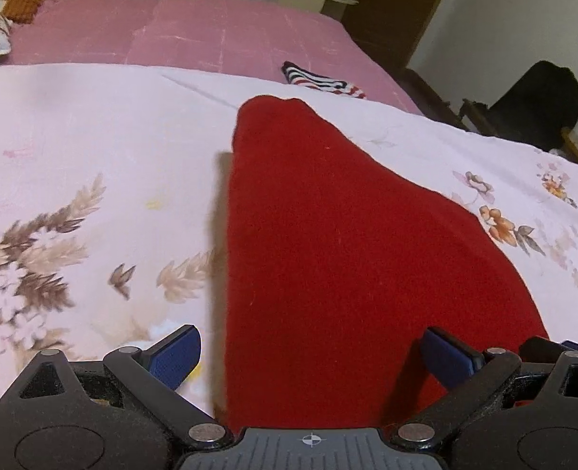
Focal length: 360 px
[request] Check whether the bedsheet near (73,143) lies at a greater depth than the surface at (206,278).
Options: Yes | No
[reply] Yes
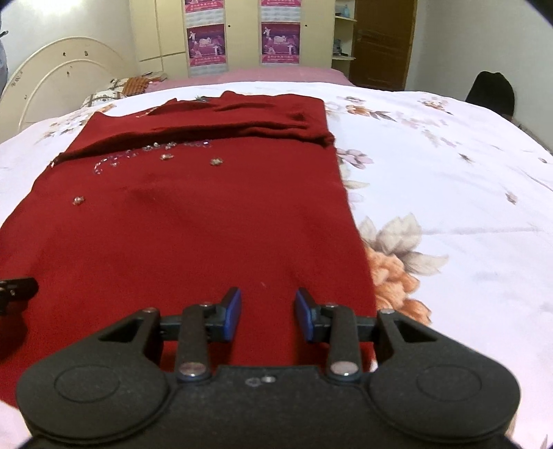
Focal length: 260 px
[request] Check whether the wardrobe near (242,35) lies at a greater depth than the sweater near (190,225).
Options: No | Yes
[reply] Yes
